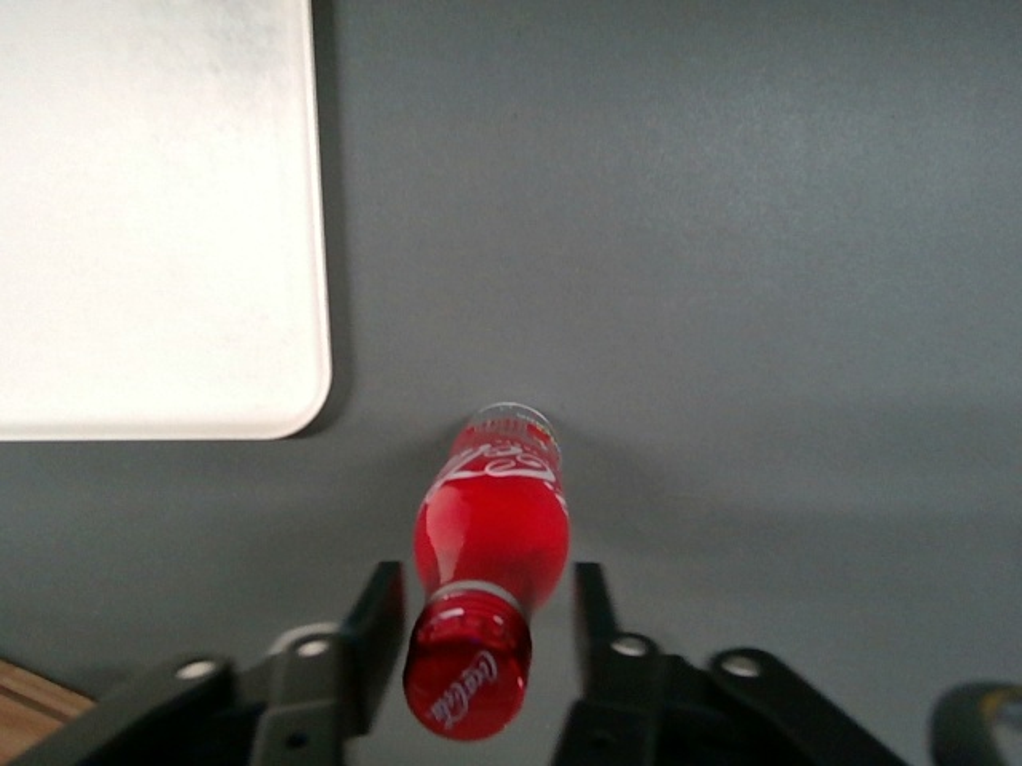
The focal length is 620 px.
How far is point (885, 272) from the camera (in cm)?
29.2
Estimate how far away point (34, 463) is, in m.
0.311
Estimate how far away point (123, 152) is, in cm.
28.8
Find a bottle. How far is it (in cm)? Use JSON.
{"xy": [491, 525], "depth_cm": 17.6}
